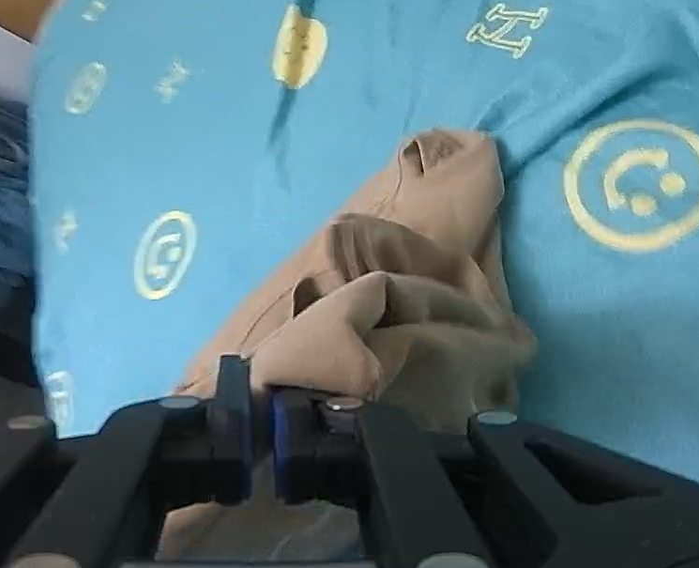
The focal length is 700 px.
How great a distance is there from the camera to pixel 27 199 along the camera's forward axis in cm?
116.7

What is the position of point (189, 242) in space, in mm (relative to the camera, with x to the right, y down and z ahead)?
(-124, -32, 532)

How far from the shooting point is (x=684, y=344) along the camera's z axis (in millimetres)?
271

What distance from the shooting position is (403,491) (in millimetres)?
77

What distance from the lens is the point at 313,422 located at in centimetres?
10.8

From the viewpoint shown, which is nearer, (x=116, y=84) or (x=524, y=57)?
(x=524, y=57)

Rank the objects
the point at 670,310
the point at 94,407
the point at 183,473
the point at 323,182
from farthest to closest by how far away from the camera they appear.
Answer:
the point at 94,407, the point at 323,182, the point at 670,310, the point at 183,473

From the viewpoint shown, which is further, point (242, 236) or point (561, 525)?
point (242, 236)

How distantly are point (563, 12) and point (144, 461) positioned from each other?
38.7cm

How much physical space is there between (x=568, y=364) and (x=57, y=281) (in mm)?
556

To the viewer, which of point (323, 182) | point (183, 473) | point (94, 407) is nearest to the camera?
point (183, 473)

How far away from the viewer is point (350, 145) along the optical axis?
0.453m

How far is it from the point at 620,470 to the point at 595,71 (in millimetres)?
316

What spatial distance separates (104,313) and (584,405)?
1.440ft

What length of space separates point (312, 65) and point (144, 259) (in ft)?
0.703

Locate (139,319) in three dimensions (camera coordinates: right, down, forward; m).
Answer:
(-0.169, 0.031, 0.549)

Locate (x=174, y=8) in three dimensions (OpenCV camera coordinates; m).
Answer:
(-0.189, -0.302, 0.709)

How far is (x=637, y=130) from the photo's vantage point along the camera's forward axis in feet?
1.042

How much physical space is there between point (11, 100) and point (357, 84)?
4.042 feet

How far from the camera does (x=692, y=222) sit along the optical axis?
0.285 meters

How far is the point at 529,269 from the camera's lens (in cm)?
33.1

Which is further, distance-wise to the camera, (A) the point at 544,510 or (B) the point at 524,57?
(B) the point at 524,57

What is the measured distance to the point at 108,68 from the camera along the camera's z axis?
778mm
